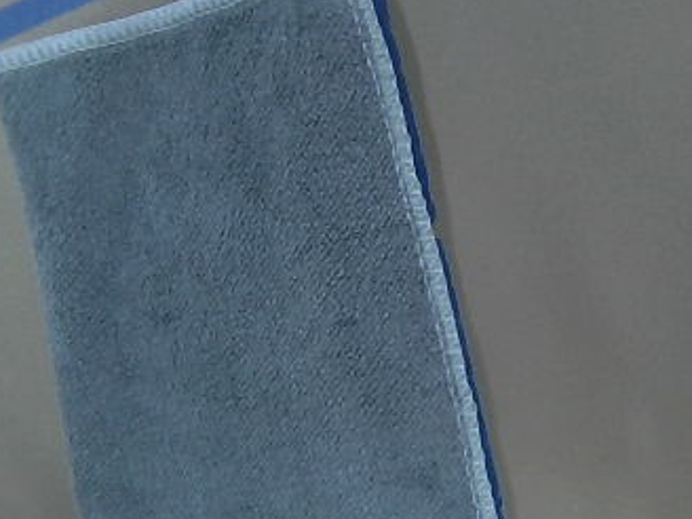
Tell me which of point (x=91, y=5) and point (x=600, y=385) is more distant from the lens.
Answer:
point (x=91, y=5)
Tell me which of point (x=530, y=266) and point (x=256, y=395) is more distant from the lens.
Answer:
point (x=256, y=395)
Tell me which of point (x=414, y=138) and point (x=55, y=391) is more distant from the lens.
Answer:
point (x=55, y=391)
